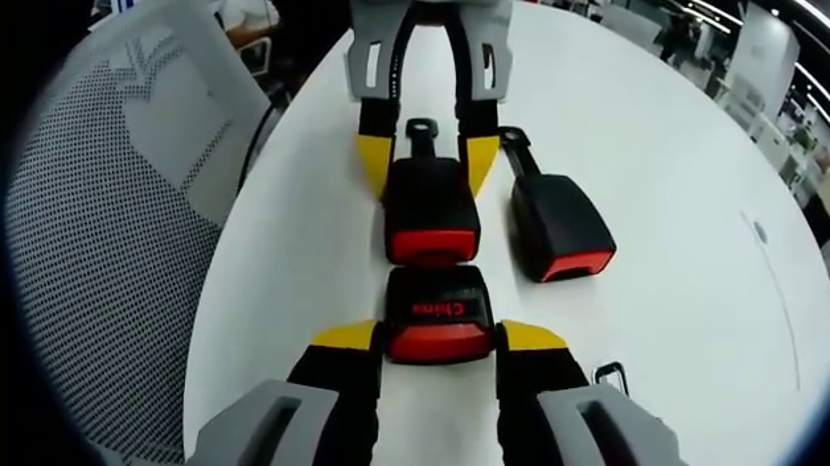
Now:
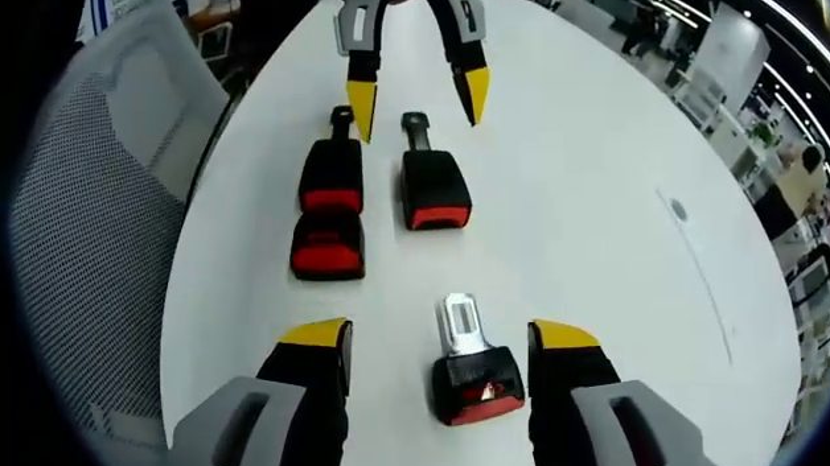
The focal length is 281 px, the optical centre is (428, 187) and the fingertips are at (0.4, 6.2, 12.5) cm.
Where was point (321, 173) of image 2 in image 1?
[412, 206]
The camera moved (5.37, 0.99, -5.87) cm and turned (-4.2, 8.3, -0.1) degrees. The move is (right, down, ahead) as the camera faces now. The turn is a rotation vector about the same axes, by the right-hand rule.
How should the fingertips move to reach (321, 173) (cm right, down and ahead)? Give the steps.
Match in image 1: (412, 206)
Lens distortion: too large to triangulate
Depth ≈ 20.7 cm
Right of the camera ≈ -8.3 cm
Down from the camera ≈ -1.1 cm
Offset = (right, down, depth) - fingertips = (-8.3, -1.1, 20.7) - (0.4, 6.2, 12.5) = (-8.7, -7.3, 8.2) cm
Would closing now pinch that exact spot? no
